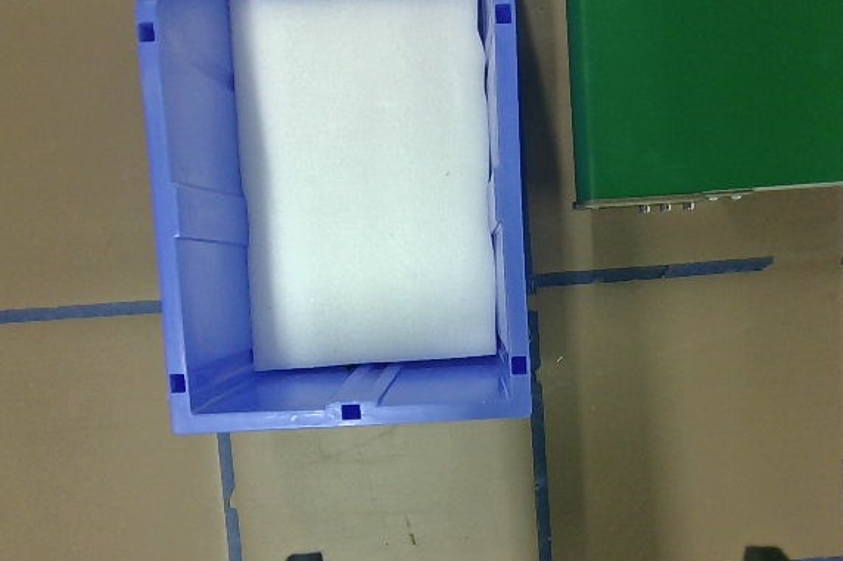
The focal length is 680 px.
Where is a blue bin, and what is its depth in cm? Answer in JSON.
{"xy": [217, 393], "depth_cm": 41.9}
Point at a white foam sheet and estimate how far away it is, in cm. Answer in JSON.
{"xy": [361, 103], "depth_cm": 47.1}
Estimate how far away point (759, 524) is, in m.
0.53
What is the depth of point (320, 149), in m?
0.47
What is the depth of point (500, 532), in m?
0.54
